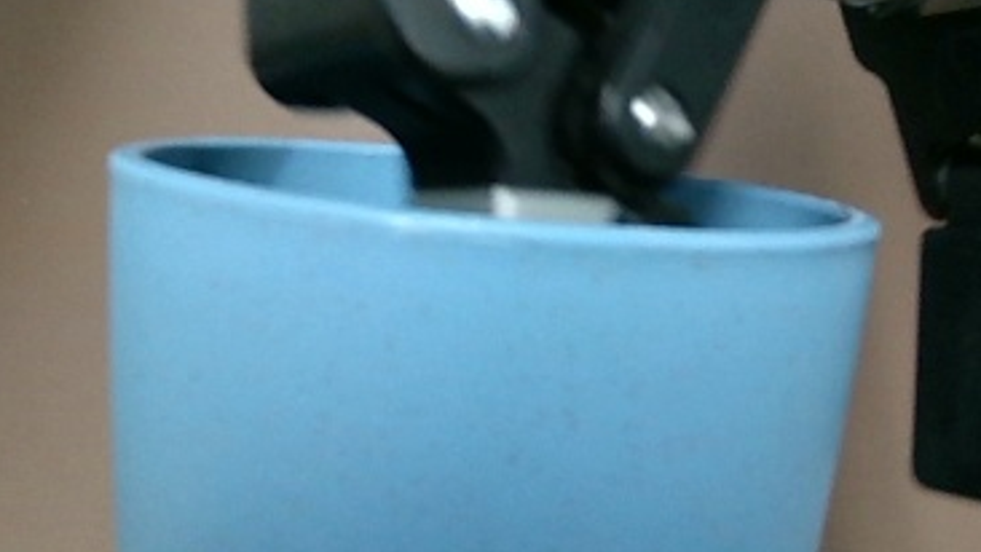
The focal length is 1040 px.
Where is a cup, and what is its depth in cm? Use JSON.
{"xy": [473, 491], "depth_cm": 8.6}
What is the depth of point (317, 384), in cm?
8.5
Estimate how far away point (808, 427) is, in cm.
10.0
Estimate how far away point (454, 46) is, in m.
0.096
